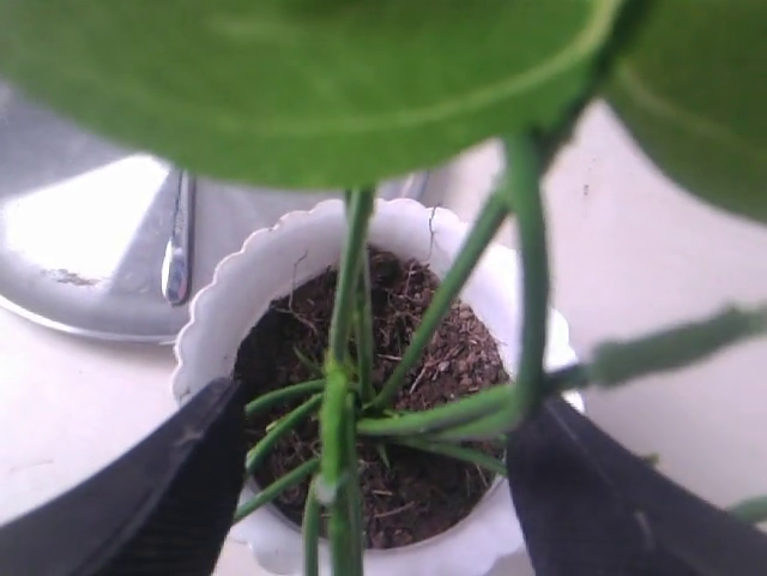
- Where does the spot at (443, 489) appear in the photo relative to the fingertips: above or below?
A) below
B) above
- A
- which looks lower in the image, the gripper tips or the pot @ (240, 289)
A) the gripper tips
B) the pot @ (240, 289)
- A
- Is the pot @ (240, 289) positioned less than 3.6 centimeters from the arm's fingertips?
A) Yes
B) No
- B
